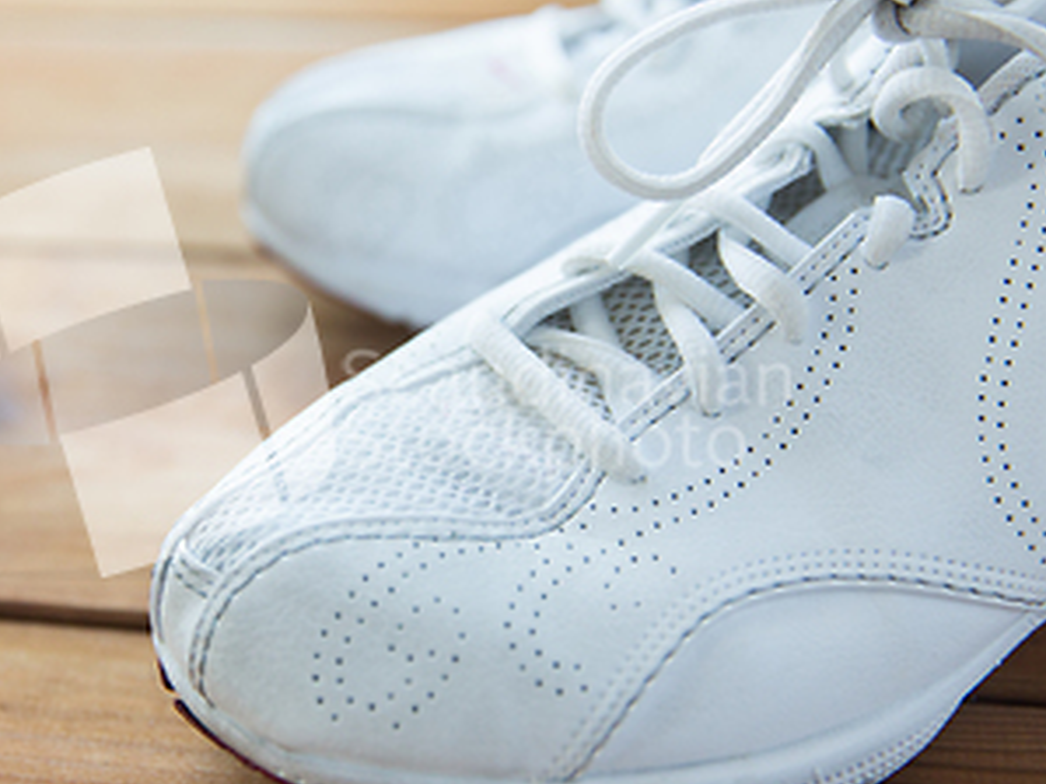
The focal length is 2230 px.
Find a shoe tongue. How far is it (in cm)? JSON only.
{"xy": [701, 250], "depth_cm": 38.1}
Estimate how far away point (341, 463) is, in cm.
35.4
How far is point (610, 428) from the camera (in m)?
0.350
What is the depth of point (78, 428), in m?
0.461
